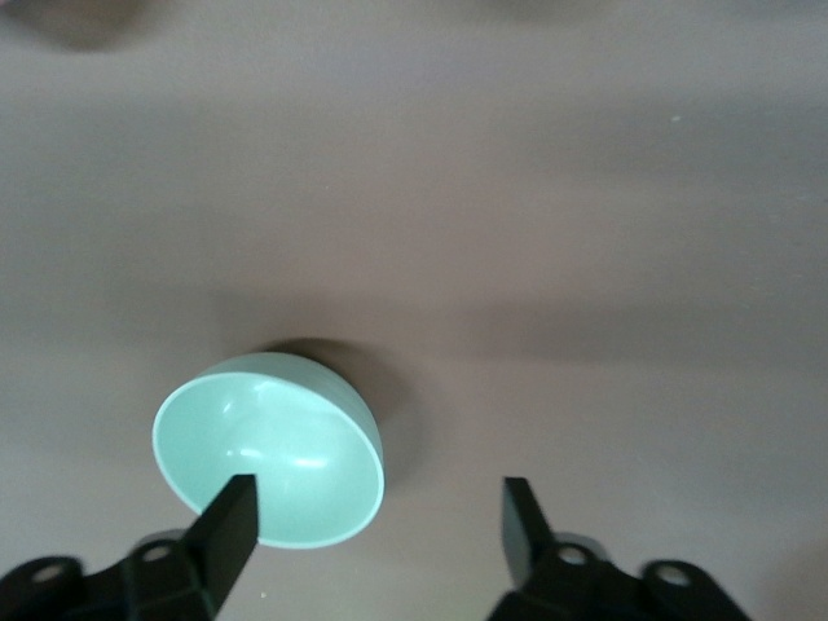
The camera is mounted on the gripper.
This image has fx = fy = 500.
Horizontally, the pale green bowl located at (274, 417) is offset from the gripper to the left.
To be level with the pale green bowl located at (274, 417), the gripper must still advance 16 cm.
